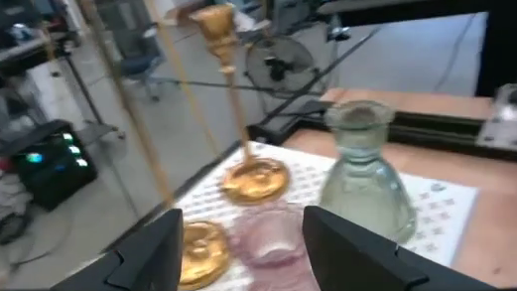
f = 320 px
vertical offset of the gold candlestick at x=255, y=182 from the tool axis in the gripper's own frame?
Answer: 6.2 cm down
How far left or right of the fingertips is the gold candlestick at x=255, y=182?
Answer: 3.0 cm to the right
